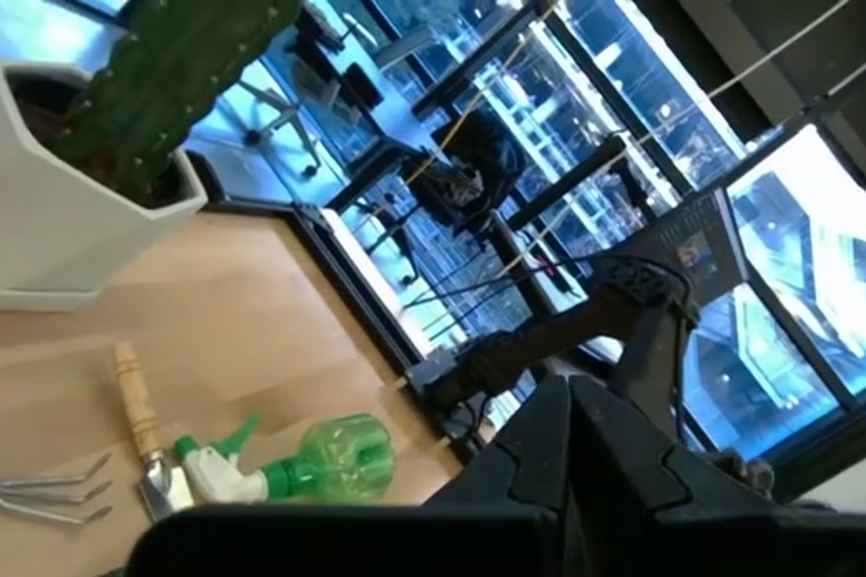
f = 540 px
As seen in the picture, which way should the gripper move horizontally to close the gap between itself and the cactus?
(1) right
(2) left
2
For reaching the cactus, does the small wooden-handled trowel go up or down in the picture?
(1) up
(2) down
1
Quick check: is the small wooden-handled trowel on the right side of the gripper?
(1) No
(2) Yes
1
